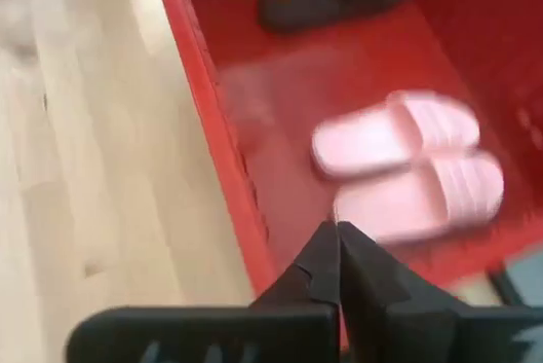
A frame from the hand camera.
Input: Could you tell me how far to the left or right the pink slide at (420, 124) is from the fingers? In mm, please.
Output: Right by 138 mm
Input: Measured only along the gripper's pointing direction, how far away from the fingertips is the pink slide at (420, 124)? In mm, please.
Output: 352 mm
